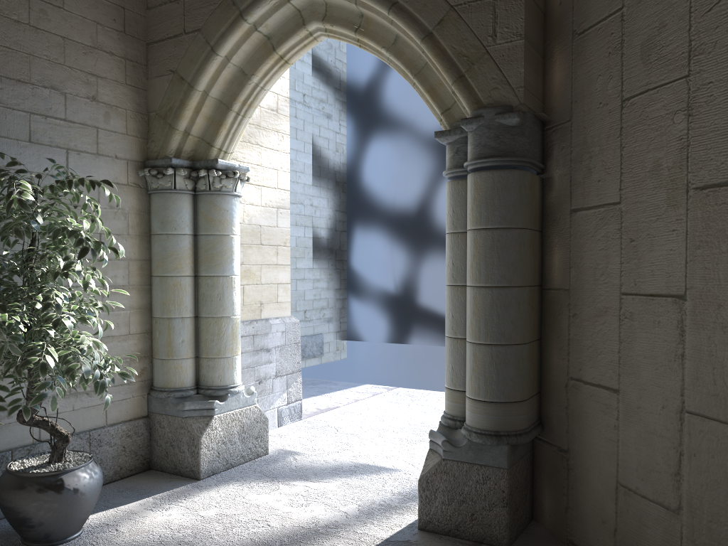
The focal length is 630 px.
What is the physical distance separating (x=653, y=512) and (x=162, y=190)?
2.78 meters

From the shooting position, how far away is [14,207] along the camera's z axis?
232 centimetres

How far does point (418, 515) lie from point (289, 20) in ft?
8.09

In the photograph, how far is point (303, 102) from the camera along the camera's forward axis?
8.02 metres

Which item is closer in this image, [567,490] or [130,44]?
[567,490]

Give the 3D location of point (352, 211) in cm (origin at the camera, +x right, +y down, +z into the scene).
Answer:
(-9, -73, 504)

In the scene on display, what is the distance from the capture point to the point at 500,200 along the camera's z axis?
98.0 inches

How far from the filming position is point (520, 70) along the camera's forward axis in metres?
2.45

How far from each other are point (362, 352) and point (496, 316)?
7552 millimetres

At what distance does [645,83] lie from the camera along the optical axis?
2093 mm

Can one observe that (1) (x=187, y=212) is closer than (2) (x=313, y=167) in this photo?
Yes

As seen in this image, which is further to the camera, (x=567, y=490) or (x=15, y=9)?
(x=15, y=9)

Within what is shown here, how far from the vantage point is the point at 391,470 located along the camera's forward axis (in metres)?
3.55

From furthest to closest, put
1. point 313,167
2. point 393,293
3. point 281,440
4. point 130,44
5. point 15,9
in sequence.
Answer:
1. point 313,167
2. point 393,293
3. point 281,440
4. point 130,44
5. point 15,9

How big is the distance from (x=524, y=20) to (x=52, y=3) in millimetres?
2217

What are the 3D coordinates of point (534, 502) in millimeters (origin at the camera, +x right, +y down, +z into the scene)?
(765, 898, 2818)

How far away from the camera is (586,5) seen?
2.41 metres

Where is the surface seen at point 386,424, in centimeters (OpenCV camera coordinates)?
(17, 90, 465)

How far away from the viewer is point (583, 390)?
245 centimetres

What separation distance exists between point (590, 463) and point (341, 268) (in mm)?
3031

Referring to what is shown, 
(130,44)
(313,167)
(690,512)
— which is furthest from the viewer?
(313,167)

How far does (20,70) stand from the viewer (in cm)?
289

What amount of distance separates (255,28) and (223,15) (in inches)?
7.1
